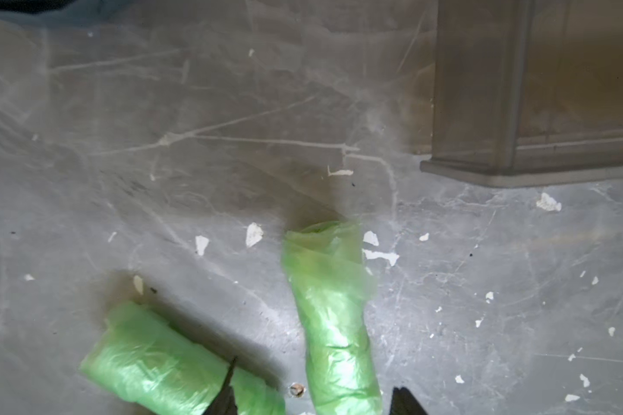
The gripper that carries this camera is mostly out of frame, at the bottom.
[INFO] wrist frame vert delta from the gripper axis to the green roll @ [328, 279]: 1.4 cm up
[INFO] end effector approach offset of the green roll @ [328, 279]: 4.7 cm
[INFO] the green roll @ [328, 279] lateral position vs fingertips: 0.8 cm to the right
